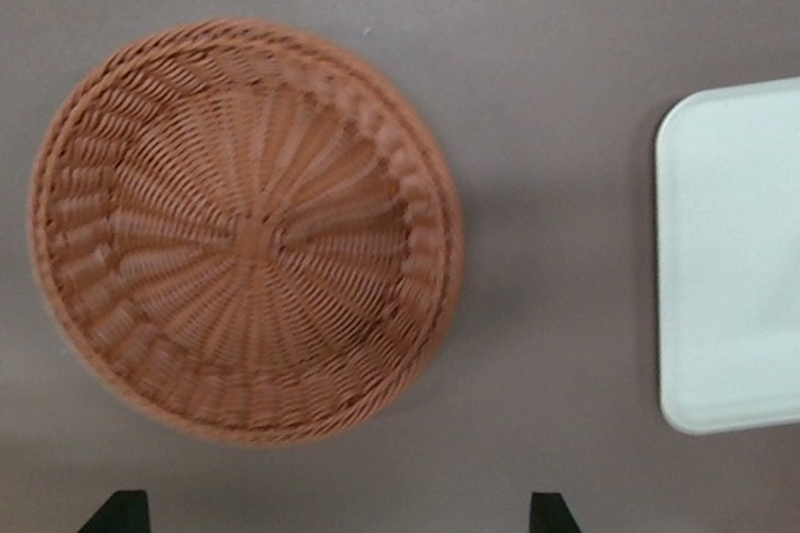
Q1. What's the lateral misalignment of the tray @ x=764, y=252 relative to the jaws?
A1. Roughly 29.3 centimeters right for the tray @ x=764, y=252.

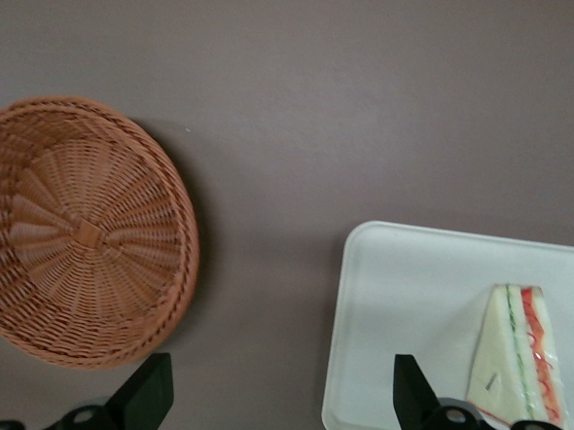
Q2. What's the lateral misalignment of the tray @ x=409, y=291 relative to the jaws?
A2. Roughly 11.8 centimeters right for the tray @ x=409, y=291.

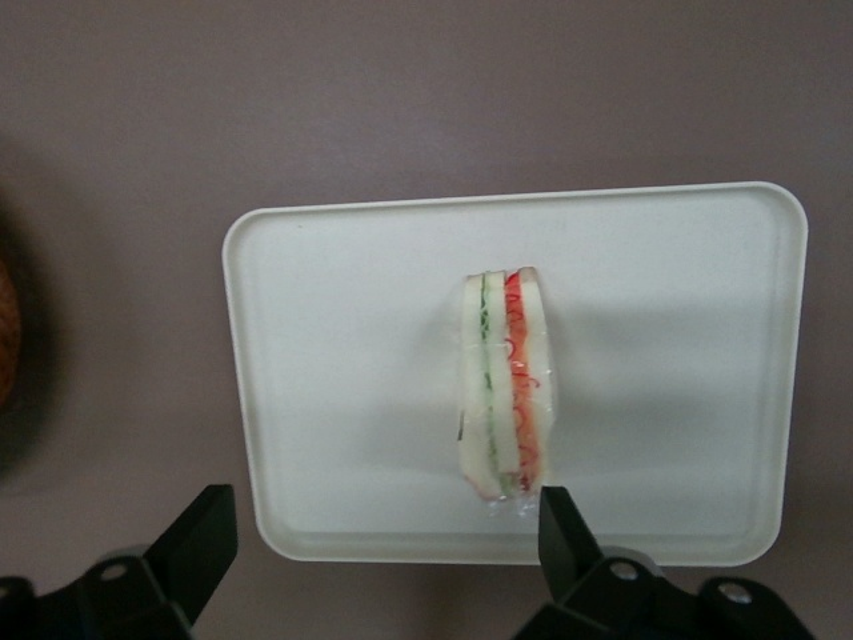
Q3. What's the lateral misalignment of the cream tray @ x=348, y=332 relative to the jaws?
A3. Roughly 4.5 centimeters left for the cream tray @ x=348, y=332.

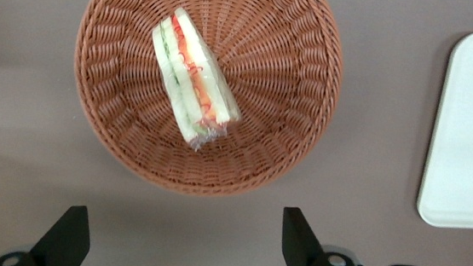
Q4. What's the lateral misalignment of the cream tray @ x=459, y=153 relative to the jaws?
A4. Roughly 33.9 centimeters right for the cream tray @ x=459, y=153.

